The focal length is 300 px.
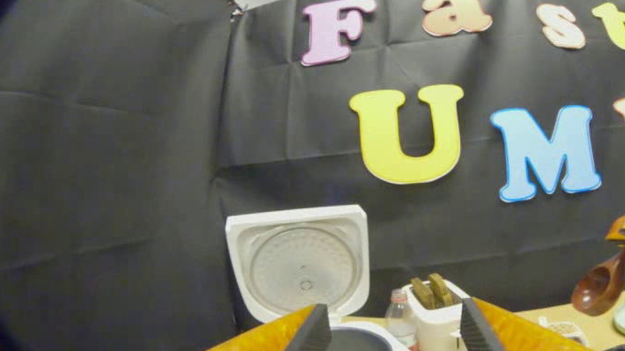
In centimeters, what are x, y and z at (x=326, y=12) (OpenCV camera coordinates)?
(1.0, -73.9, 101.0)

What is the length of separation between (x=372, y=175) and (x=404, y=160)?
113 millimetres

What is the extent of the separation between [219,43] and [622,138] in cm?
160.2

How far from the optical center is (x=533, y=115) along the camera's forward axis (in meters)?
0.691

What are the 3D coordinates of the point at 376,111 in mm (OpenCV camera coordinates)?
(196, -233, 889)

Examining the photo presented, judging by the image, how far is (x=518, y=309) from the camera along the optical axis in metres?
0.685

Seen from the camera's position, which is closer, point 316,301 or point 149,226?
point 316,301

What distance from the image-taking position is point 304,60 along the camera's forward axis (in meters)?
1.017

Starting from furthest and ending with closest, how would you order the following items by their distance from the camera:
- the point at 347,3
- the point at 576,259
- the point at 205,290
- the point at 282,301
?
the point at 347,3
the point at 205,290
the point at 576,259
the point at 282,301

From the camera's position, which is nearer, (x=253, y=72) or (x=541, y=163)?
(x=541, y=163)

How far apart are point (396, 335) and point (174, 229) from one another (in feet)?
2.380

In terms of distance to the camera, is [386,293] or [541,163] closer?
[541,163]

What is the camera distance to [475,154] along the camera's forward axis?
0.773 metres

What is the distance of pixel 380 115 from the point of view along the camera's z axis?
34.77 inches

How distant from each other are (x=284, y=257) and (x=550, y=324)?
0.686 metres

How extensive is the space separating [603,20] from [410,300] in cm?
134.7

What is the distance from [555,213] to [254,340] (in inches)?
36.68

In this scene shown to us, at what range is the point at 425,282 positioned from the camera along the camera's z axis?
629 mm

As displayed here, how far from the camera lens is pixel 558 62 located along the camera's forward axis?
64.8cm

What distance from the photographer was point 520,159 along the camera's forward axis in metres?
0.706

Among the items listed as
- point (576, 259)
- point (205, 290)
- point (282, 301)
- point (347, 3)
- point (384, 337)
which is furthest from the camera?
point (347, 3)

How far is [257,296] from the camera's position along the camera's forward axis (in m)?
0.518

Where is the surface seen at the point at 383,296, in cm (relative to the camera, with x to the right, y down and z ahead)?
(21.2, 45.2, 85.9)
